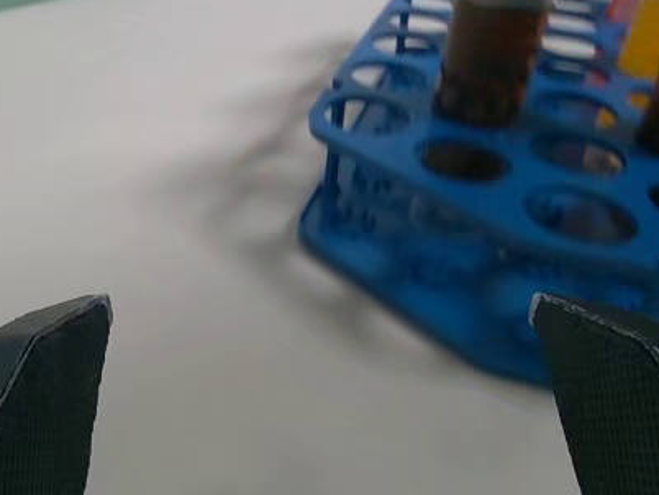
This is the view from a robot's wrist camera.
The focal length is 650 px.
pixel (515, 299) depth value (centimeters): 20
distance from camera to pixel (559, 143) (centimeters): 21
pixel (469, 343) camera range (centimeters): 19
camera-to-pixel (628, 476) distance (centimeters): 8
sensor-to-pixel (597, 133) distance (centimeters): 21
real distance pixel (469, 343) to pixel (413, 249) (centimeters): 4
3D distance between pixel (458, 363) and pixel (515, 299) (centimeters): 3
